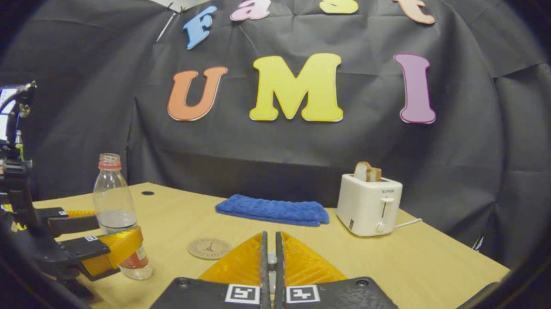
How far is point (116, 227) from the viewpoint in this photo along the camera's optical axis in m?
0.173

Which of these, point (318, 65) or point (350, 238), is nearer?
point (350, 238)

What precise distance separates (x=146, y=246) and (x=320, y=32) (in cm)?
101.8

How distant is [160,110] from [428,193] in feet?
4.097

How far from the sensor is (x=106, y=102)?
2.420ft

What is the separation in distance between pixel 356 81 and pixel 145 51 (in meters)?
1.109

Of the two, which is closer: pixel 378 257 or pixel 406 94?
pixel 378 257

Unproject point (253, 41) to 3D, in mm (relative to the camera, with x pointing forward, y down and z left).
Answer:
(790, -597, 94)

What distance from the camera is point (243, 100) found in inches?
31.40

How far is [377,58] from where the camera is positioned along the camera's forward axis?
0.630m

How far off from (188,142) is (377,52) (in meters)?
0.913

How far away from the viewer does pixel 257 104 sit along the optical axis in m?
0.777

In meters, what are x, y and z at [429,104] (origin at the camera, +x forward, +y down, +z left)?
(0.562, -0.216, -0.570)

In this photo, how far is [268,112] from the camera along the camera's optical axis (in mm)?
762

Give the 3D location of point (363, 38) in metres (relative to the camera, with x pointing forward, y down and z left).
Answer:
(0.646, -0.552, -0.370)

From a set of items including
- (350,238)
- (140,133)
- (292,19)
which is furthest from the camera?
(140,133)

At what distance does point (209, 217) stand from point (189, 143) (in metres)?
0.429

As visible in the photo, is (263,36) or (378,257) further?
(263,36)

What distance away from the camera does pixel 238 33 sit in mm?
822

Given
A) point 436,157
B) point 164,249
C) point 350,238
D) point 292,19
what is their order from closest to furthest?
point 164,249
point 350,238
point 436,157
point 292,19

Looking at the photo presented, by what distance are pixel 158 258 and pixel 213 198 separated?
1.581 ft

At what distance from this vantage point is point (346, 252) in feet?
1.255

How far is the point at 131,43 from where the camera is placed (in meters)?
0.780
